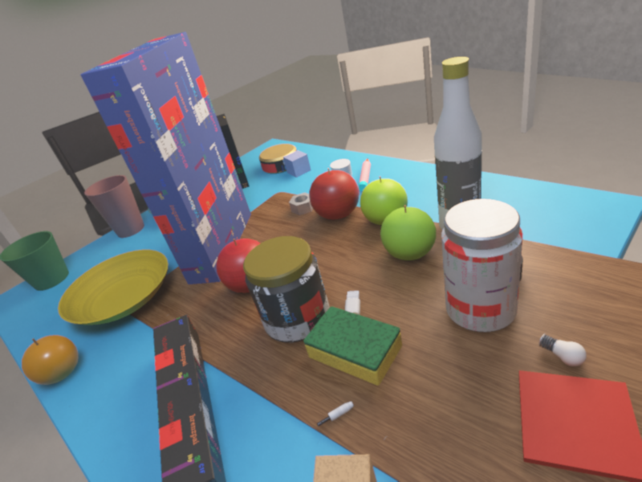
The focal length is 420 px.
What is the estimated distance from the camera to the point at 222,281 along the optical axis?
575mm

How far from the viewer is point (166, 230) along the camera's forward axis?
1.924 feet

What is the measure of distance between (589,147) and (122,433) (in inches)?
110.42

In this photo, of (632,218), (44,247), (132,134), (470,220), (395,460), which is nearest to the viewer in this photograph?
(395,460)

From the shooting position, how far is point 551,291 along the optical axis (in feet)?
1.593

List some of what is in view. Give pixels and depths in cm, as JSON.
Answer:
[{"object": "bottle", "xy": [457, 141], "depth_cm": 52.8}, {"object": "jar", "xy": [481, 263], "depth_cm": 40.0}, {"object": "bulb", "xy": [564, 350], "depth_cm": 39.9}, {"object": "tile", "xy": [579, 426], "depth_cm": 35.3}]

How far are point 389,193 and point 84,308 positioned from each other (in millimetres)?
487

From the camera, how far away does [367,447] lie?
0.383 meters

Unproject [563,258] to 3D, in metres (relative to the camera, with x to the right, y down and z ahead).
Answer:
(0.301, 0.021, 0.524)

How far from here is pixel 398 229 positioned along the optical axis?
1.787 ft

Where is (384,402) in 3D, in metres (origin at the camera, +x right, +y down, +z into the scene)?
(0.063, 0.159, 0.415)

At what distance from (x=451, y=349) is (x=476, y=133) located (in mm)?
267

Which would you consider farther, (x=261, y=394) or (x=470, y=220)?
(x=261, y=394)

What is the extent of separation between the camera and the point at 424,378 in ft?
1.403

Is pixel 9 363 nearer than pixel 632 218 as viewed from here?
No

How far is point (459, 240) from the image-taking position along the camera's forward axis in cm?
40.2

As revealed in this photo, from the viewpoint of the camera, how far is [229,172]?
2.327 ft

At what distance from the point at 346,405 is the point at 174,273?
387mm
